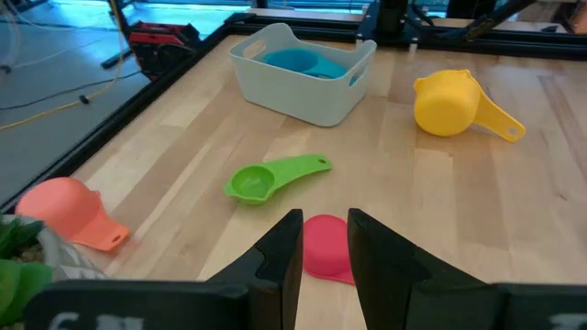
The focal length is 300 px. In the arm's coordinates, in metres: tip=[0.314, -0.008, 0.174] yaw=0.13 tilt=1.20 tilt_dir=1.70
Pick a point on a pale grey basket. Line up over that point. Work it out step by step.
Pale grey basket: pixel (313, 99)
Spot straight below the gripper: below the picture
Offset right in the picture ≈ 0.011 m
Offset up in the picture ≈ 0.293 m
Picture right, in the arm's axes = (cos(yaw), sin(yaw)) = (cos(0.13), sin(0.13)) = (0.992, 0.130)
Picture up, in the arm's axes = (-sin(yaw), cos(yaw)) = (-0.130, 0.992)
Move = offset right * picture right + offset up * picture up = 0.011 * (0.992, 0.130) + 0.293 * (-0.130, 0.992) = (-0.027, 0.292) m
Target = tip + move = (0.314, -0.008) + (-0.027, 0.292) = (0.287, 0.284) m
Length of the move = sqrt((-0.027)^2 + 0.292^2) = 0.293 m
Lined up before the move (within 0.02 m)? 0.293 >= 0.02, so no
